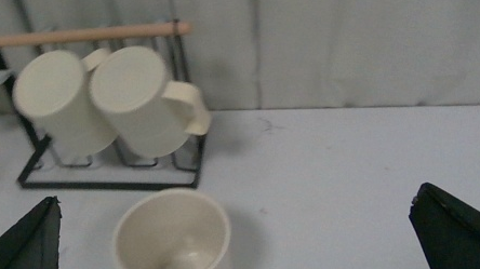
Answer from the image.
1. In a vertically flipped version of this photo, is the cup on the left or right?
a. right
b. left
b.
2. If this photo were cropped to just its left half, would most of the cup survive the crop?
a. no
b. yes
b.
